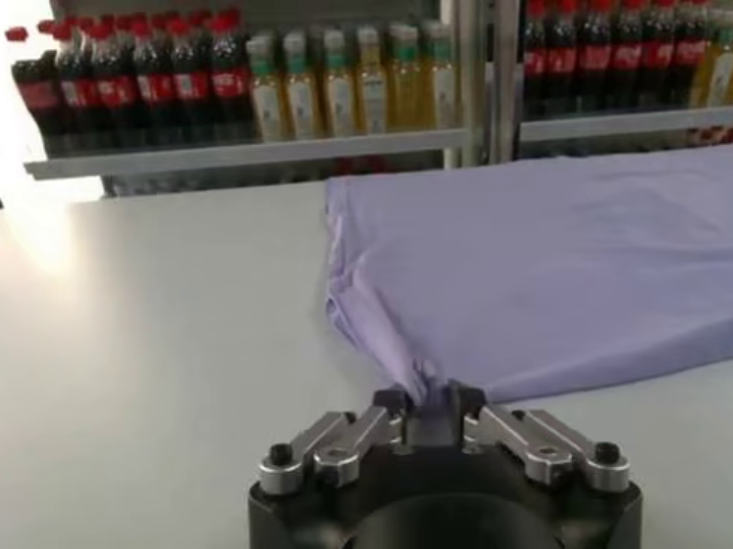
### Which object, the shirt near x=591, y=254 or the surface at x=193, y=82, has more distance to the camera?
The farther one is the surface at x=193, y=82.

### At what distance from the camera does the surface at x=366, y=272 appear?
35.5 centimetres, roughly.

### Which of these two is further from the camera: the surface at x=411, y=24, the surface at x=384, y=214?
The more distant is the surface at x=411, y=24.

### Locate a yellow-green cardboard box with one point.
I can't spot any yellow-green cardboard box.

